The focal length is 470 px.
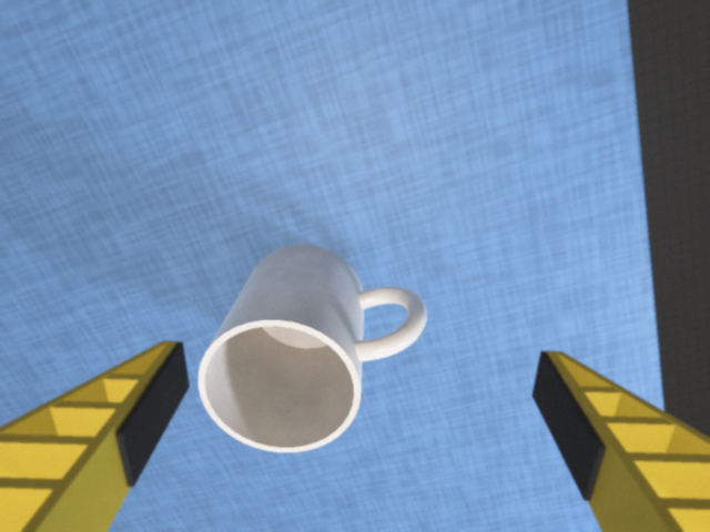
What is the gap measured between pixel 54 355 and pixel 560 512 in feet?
1.318

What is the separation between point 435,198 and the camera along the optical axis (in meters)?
0.275

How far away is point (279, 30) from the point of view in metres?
0.243

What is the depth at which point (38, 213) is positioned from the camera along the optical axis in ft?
0.946

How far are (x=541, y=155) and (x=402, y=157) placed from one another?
78 mm

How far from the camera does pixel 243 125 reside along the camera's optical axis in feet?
0.862

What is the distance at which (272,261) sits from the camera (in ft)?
0.900

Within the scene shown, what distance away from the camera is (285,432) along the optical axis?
0.800 ft

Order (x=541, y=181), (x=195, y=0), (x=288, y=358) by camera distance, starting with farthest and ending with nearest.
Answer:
1. (x=288, y=358)
2. (x=541, y=181)
3. (x=195, y=0)

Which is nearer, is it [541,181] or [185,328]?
[541,181]

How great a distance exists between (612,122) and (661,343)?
1.211m

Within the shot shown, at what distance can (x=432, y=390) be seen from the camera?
331 mm

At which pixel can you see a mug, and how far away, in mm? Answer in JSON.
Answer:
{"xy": [291, 366], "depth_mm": 296}

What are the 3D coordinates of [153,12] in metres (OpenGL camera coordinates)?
(-0.104, 0.131, -0.242)

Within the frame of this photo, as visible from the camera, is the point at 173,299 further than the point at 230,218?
Yes

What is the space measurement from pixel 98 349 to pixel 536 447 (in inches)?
12.76

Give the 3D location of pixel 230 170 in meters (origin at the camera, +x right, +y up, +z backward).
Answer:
(-0.073, 0.056, -0.273)

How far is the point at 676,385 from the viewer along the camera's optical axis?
50.34 inches
